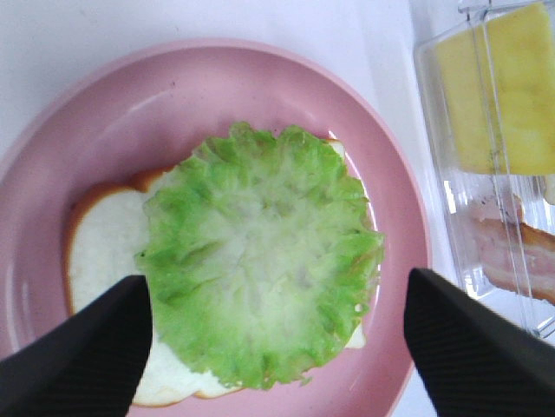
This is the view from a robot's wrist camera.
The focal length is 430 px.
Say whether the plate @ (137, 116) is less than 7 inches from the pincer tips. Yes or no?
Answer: yes
